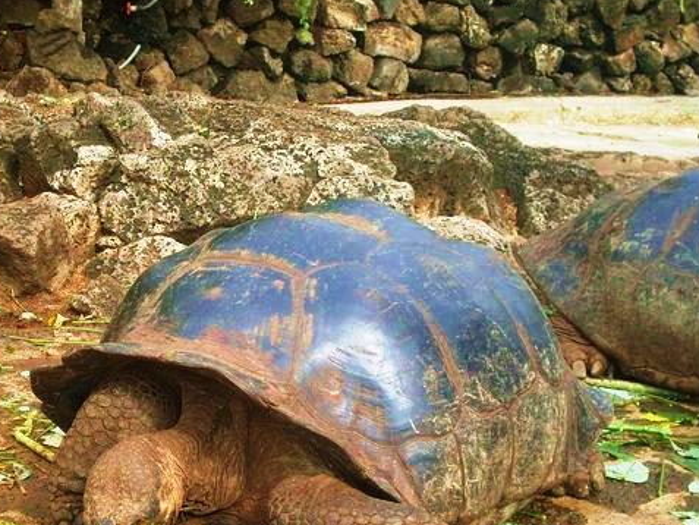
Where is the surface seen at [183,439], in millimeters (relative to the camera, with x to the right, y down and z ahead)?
(-335, 357, 2810)

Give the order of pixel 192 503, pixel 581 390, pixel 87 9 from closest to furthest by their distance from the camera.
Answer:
1. pixel 192 503
2. pixel 581 390
3. pixel 87 9

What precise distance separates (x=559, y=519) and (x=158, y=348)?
1.13 metres

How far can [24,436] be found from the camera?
11.9ft

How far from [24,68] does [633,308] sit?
15.9 ft

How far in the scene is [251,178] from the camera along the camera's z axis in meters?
5.64

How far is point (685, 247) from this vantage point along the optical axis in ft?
15.2

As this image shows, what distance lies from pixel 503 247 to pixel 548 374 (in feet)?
7.90

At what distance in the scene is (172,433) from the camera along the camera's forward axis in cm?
282

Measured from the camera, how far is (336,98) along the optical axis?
37.4 feet

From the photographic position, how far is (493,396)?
3.04 m

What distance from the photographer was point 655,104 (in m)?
12.4

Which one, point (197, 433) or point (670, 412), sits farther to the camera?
point (670, 412)

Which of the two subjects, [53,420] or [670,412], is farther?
[670,412]

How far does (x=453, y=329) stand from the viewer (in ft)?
9.98

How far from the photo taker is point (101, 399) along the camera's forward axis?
288cm

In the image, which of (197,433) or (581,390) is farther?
(581,390)

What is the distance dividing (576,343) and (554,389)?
5.16 feet

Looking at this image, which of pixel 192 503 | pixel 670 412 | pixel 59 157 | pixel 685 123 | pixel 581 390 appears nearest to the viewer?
pixel 192 503

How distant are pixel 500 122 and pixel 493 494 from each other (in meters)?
8.24

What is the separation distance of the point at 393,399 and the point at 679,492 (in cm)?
114

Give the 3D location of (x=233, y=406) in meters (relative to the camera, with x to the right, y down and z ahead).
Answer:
(-0.24, 0.30, 2.89)

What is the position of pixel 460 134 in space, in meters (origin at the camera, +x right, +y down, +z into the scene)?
(0.53, -0.61, 6.66)
